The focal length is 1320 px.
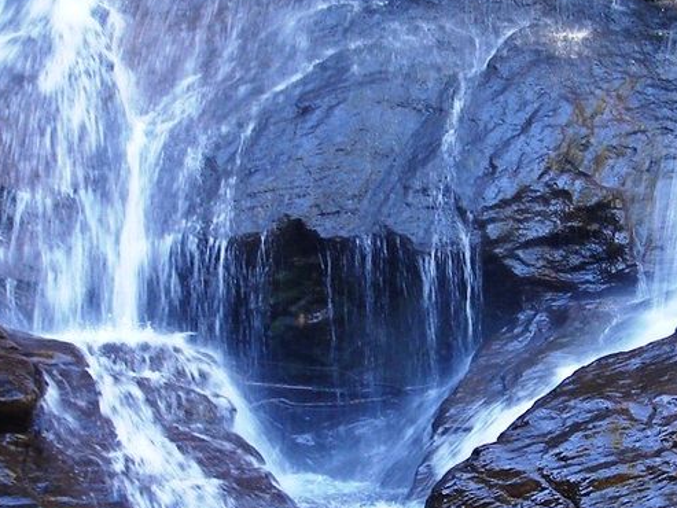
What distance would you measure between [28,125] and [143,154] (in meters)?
0.97

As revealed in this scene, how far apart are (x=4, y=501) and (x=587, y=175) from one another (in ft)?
16.8

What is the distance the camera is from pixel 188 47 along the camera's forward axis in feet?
39.2

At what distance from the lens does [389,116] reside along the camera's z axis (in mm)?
10815

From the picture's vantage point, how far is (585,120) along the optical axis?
10708 mm

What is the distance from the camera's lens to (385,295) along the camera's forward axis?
398 inches

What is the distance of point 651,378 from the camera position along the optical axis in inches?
314

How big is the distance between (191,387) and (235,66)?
11.0 feet

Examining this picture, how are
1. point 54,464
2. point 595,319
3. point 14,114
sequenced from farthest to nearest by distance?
point 14,114
point 595,319
point 54,464

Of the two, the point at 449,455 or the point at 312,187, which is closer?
the point at 449,455

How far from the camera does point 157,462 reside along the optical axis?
8.46m

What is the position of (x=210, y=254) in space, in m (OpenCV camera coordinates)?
(-0.96, 0.01, 10.33)

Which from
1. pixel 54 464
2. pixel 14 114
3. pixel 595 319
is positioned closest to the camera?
pixel 54 464

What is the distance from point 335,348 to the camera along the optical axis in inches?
402

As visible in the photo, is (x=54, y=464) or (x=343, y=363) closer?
(x=54, y=464)

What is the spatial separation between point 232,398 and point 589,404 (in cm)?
306

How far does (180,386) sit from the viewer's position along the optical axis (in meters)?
9.42

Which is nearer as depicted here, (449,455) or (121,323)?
(449,455)

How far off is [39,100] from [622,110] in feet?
15.9

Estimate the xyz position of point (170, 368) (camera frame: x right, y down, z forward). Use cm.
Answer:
(-118, 82, 958)

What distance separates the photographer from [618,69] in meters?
11.3

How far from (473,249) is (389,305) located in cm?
77

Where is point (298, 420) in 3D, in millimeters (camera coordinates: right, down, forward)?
(-297, 1276, 10133)
